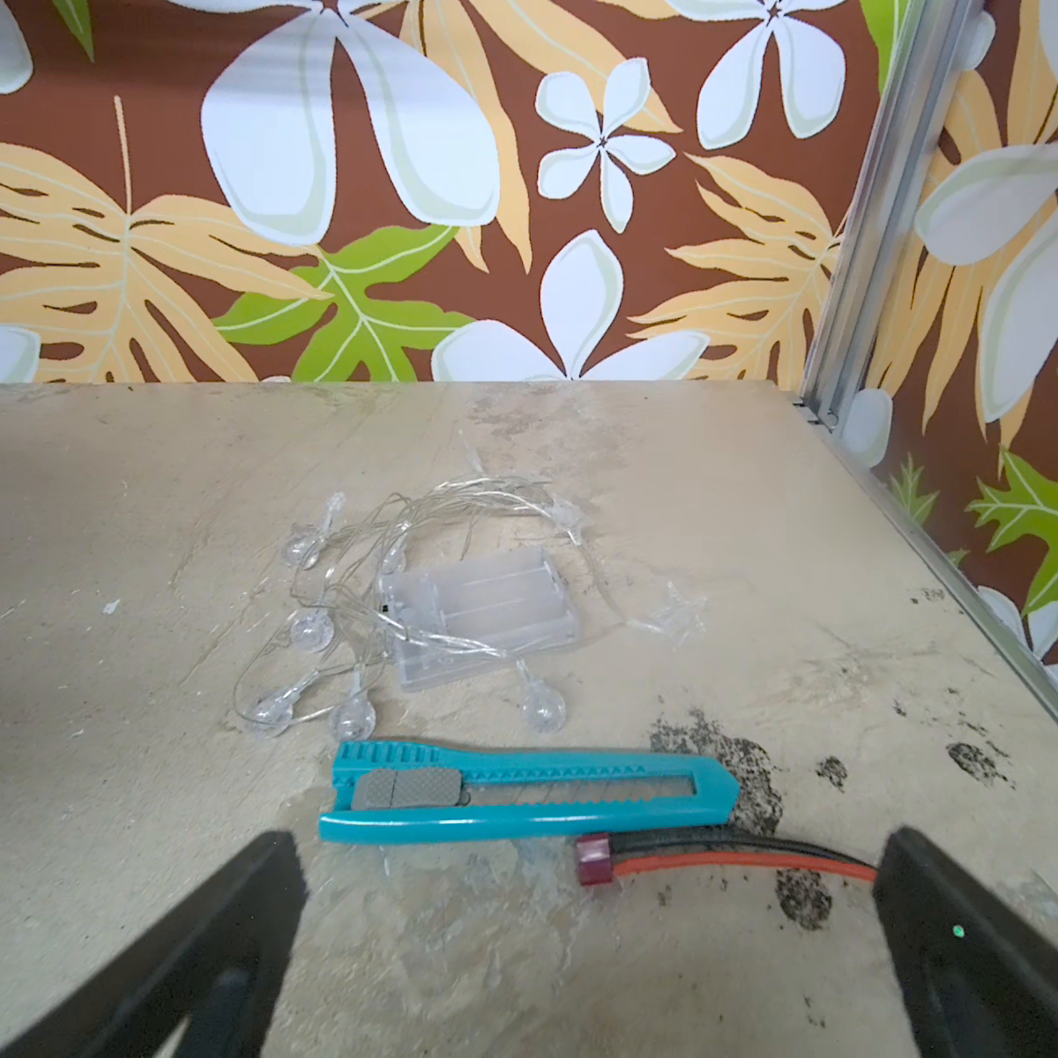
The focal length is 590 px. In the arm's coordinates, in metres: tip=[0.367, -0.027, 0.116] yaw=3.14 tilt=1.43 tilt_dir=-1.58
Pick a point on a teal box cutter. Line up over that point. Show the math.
Teal box cutter: at (404, 784)
Where the gripper would land: below the image
Error right in the image ≈ -0.058 m
Error up in the image ≈ 0.069 m
Image right, in the arm's axes = (cos(yaw), sin(yaw)) = (cos(3.14), sin(3.14)) = (-1.000, 0.002)
Image up, in the arm's axes = (-sin(yaw), cos(yaw)) = (-0.002, -1.000)
Move = error right · image right + error up · image up = -0.058 · (-1.000, 0.002) + 0.069 · (-0.002, -1.000) = (0.058, -0.069) m
Target = tip + move = (0.367, -0.027) + (0.058, -0.069) = (0.425, -0.096) m
Distance to move = √(0.058² + (-0.069)²) = 0.090 m
Lined up before the move (within 0.02 m)? 0.090 ≥ 0.02, so no
